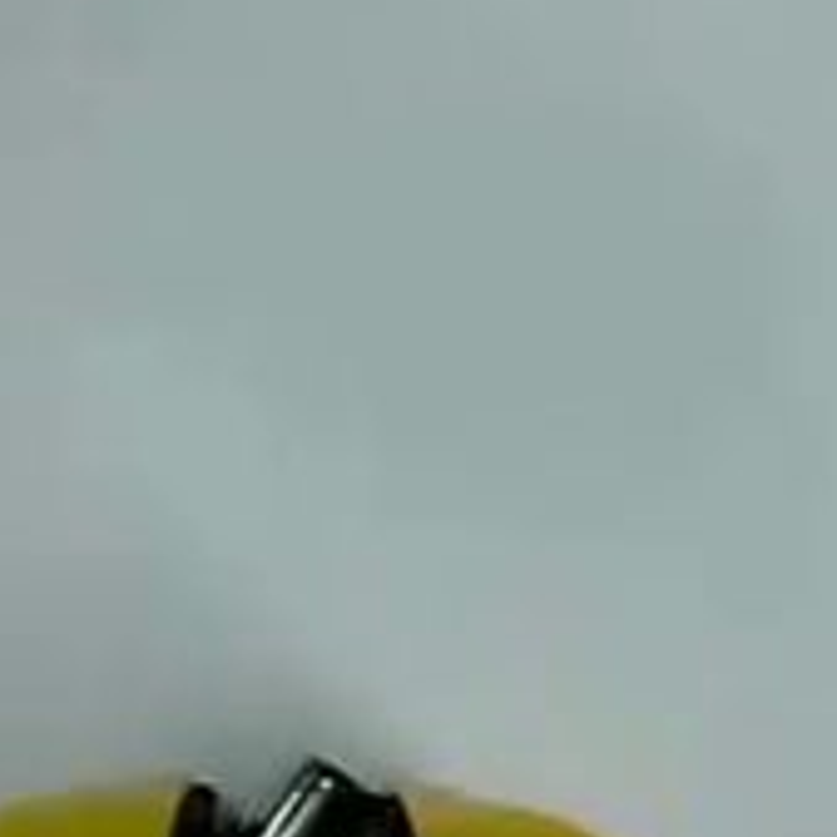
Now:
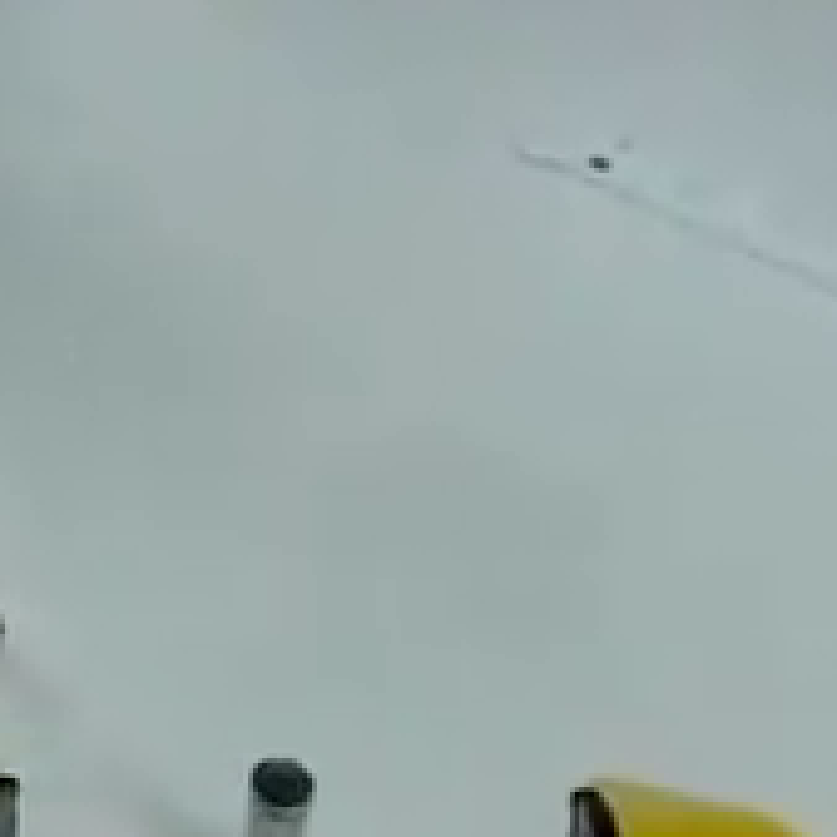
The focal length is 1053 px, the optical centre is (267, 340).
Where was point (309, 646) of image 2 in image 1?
[377, 729]
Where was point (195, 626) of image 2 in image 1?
[155, 684]
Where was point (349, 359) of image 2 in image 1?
[465, 53]
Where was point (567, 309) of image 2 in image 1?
out of view
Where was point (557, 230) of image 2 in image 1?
out of view
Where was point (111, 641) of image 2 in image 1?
out of view
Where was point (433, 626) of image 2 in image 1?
[619, 674]
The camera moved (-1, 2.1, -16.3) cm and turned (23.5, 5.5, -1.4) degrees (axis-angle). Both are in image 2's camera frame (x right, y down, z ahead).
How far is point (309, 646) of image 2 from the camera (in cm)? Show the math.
Match in image 1: (377, 729)
Lens distortion: too large to triangulate
Depth by eye ≈ 26.4 cm
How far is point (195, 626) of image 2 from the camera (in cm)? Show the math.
Match in image 1: (155, 684)
Lens distortion: too large to triangulate
Depth by eye ≈ 26.7 cm
